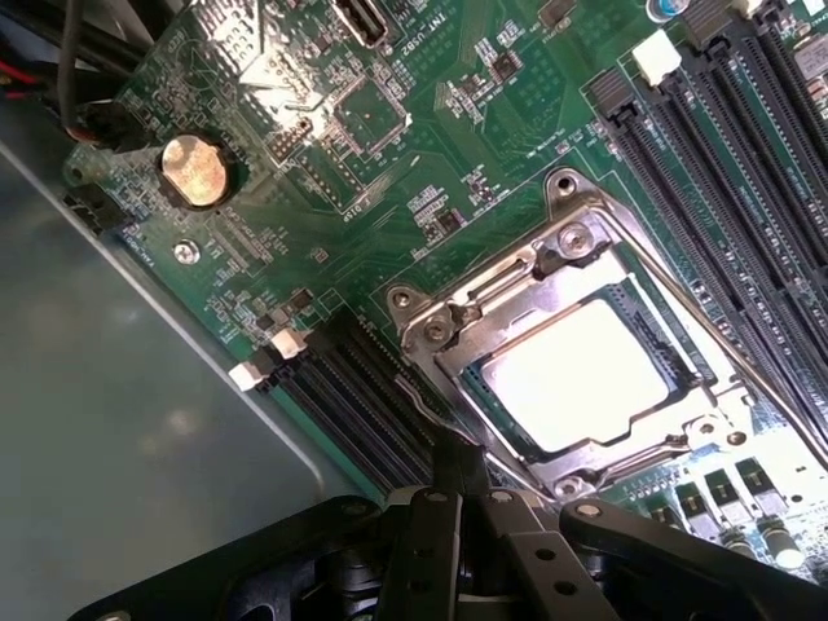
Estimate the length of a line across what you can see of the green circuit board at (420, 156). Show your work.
Real size: about 14.5 cm
Edges: (109, 195), (606, 134)
Size in pixels = sqrt((606 - 109)^2 + (195 - 134)^2) = 501 px
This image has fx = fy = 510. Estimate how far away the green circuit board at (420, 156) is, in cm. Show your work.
Distance from the camera = focal length * real size / size in pixels = 510 * 14.5 / 501 = 14.8 cm
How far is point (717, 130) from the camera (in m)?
0.117
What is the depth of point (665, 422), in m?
0.147
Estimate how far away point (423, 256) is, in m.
0.146
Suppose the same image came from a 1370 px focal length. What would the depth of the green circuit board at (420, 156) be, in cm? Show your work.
Distance from the camera = focal length * real size / size in pixels = 1370 * 14.5 / 501 = 39.7 cm
